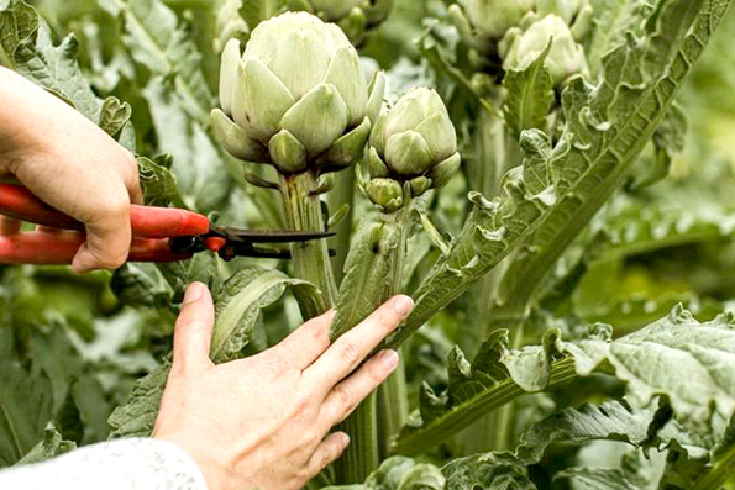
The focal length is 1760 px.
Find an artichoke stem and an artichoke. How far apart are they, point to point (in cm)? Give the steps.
Artichoke stem: at (394, 389), depth ≈ 114.4 cm
Artichoke: at (295, 96), depth ≈ 96.9 cm
Difference in the image plane ≈ 18.4 cm
Depth difference = 114.4 - 96.9 = 17.5 cm
Straight-line distance = √(difference in the image plane² + depth difference²) = √(18.4² + 17.5²) = 25.4 cm
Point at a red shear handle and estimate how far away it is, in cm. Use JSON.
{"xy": [56, 219], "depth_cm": 99.4}
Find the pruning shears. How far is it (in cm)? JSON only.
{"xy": [145, 232], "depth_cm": 101.4}
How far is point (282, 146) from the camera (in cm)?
97.3
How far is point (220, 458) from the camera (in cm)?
93.0
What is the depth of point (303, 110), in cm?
96.6
